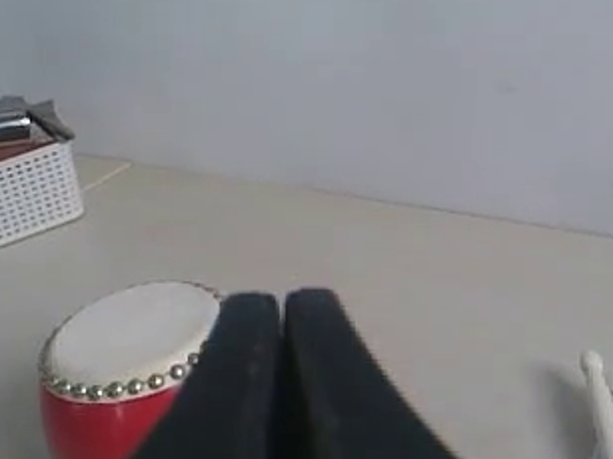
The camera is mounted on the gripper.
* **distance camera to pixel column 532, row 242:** 85.2 centimetres
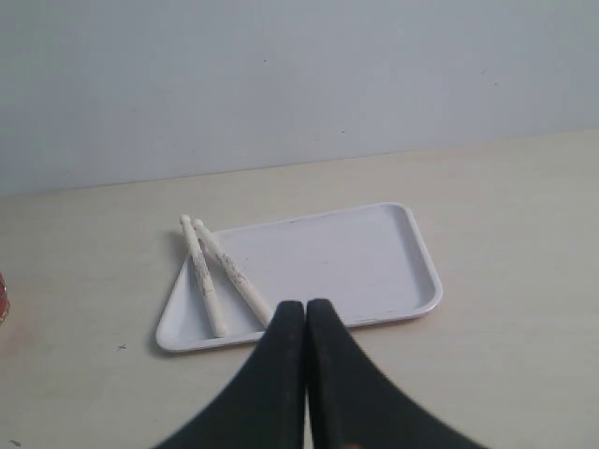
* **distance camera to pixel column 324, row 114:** 67.8 centimetres
